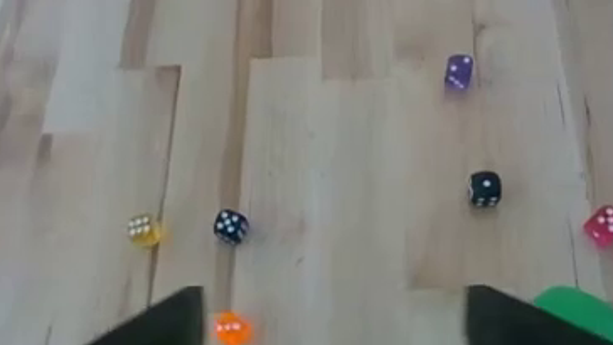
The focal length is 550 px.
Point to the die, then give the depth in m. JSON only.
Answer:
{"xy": [607, 226], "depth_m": 0.251}

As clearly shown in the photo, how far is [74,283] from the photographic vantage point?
0.942ft

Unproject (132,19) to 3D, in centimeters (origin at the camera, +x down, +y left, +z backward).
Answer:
(-10.1, 11.6, -36.5)

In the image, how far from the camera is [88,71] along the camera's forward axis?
1.152 feet

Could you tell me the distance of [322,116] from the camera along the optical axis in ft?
1.023

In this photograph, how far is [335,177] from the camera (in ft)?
0.964

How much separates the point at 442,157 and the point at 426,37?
79 mm

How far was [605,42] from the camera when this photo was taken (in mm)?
308

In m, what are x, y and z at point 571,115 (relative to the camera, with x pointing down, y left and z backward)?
(-0.030, -0.139, -0.291)

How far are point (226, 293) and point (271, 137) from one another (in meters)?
0.092

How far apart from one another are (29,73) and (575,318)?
0.344m

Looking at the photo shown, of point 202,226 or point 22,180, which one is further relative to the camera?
point 22,180

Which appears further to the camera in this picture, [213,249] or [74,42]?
[74,42]

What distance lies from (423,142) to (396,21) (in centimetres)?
8.4

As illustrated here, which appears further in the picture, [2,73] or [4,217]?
[2,73]

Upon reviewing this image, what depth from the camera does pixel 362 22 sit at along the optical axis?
1.107 ft

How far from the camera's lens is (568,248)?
0.261 meters

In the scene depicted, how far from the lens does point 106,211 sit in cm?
30.4
